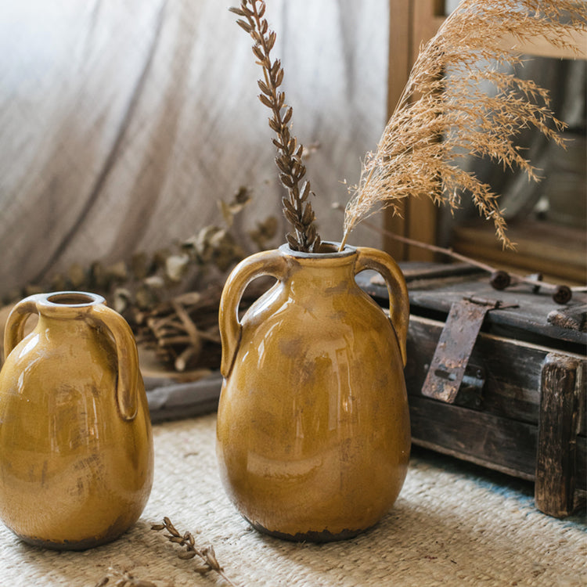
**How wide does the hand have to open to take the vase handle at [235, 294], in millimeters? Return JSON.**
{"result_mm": 16}

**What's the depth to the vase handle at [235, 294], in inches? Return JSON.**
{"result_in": 38.2}

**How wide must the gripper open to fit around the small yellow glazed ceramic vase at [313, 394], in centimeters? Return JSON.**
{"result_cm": 15.3}

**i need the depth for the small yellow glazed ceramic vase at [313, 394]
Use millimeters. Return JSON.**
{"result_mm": 942}

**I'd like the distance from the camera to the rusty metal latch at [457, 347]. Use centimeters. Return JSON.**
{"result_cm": 108.3}

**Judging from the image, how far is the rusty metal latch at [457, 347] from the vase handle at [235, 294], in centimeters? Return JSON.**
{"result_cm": 23.8}

